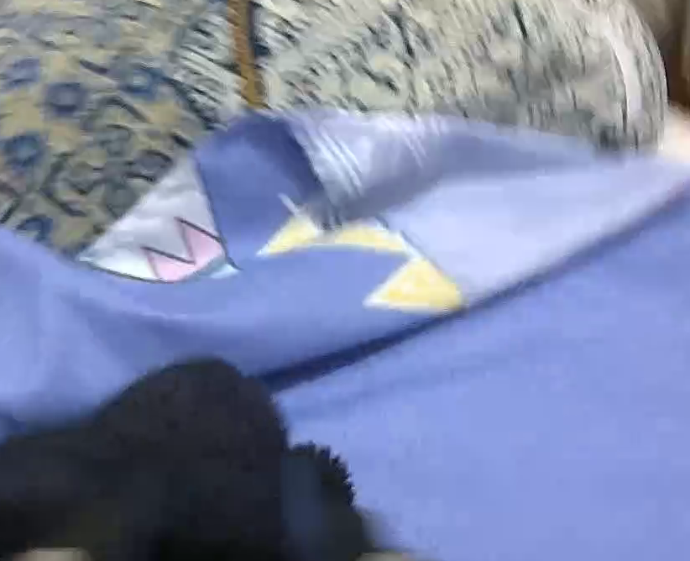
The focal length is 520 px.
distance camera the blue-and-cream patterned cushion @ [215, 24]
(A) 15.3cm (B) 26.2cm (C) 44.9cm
B
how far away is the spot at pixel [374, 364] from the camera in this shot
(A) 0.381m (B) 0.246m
B
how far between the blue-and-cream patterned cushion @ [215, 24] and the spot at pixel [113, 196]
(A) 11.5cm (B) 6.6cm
A
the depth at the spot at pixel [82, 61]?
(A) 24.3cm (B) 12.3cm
A
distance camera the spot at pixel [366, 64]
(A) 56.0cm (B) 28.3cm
B
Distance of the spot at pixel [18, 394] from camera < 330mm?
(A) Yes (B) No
A
